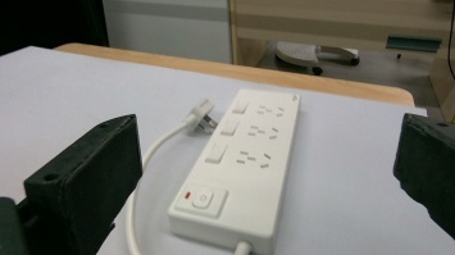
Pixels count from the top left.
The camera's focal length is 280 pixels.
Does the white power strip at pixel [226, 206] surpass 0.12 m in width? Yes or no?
No.

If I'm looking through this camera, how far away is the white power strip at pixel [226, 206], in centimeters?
Around 22.2 cm.

